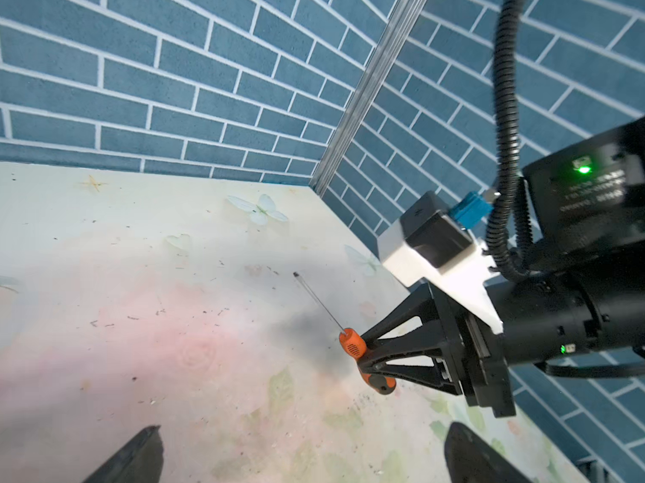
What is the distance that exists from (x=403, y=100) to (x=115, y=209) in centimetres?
55.9

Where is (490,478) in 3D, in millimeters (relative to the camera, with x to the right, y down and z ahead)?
(40, 53, 67)

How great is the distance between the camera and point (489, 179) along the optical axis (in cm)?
55.2

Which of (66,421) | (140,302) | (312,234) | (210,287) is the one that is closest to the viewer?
(66,421)

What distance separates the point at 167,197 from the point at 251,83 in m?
0.242

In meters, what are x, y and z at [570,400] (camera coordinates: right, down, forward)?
(0.414, 0.250, 0.491)

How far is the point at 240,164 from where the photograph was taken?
601 millimetres

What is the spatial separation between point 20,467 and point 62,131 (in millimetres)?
371

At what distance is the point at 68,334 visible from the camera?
0.718 feet

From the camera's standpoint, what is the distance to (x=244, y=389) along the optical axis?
0.262 meters

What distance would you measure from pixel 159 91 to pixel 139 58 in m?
0.046

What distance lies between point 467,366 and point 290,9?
52.2 cm

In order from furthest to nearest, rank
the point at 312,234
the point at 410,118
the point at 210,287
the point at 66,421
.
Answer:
the point at 410,118 → the point at 312,234 → the point at 210,287 → the point at 66,421

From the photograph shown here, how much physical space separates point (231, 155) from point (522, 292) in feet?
1.724

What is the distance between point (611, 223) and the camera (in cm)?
17.2

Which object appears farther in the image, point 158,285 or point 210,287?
point 210,287

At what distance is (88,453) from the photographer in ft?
0.568

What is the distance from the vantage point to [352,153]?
2.329ft

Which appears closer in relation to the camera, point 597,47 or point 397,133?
point 597,47

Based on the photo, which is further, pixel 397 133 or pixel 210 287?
pixel 397 133

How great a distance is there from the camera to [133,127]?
421mm

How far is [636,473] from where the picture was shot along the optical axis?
0.450 meters

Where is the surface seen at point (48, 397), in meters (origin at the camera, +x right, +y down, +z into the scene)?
(-0.197, 0.104, 0.183)
